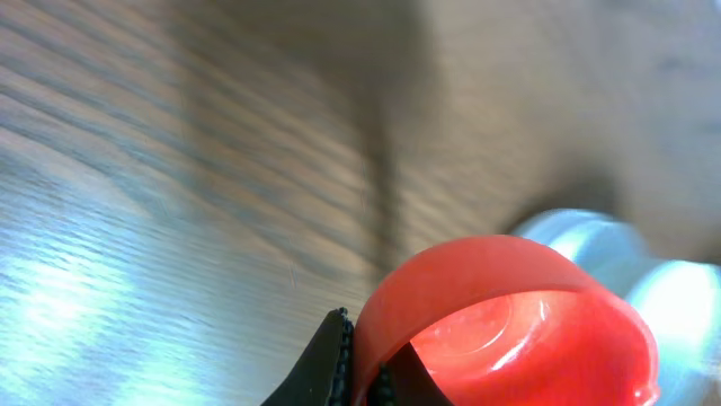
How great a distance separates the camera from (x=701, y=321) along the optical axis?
0.756ft

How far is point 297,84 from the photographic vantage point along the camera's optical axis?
17.5 centimetres

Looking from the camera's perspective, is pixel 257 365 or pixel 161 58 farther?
pixel 257 365

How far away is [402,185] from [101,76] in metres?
0.148

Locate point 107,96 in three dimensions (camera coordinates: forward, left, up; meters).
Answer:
(0.144, 0.101, 0.042)

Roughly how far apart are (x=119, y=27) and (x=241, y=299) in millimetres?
128

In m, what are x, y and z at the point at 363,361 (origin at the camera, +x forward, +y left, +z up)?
(0.074, 0.000, -0.032)

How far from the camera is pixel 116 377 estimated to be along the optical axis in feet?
0.540

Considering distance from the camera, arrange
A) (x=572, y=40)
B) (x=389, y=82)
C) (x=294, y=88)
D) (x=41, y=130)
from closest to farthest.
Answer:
(x=41, y=130) < (x=294, y=88) < (x=389, y=82) < (x=572, y=40)

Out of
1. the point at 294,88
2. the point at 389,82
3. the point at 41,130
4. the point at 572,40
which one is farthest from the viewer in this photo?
the point at 572,40

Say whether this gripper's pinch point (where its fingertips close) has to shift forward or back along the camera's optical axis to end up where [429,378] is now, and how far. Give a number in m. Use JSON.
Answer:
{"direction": "back", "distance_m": 0.032}

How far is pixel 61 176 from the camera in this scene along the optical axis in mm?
142

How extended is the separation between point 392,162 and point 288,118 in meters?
0.063

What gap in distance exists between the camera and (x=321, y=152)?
0.187 meters

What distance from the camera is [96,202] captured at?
0.487 feet

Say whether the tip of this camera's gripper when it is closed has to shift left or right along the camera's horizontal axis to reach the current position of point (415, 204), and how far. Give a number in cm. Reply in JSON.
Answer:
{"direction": "right", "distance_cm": 3.2}

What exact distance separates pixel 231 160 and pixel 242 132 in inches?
0.55

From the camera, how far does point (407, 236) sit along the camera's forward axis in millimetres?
220

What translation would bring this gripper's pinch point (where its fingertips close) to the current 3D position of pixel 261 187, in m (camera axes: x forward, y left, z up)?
(0.082, 0.048, 0.041)

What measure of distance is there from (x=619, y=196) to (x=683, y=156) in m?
0.101

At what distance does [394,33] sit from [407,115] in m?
0.043

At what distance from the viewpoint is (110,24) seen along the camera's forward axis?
0.458ft

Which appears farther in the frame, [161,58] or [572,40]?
[572,40]

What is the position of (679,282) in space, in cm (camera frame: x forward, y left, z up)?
(20.6, -18.0, -4.5)

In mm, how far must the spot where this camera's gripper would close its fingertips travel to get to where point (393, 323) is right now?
24

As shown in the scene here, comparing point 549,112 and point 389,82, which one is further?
point 549,112

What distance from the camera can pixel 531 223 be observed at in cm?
25.7
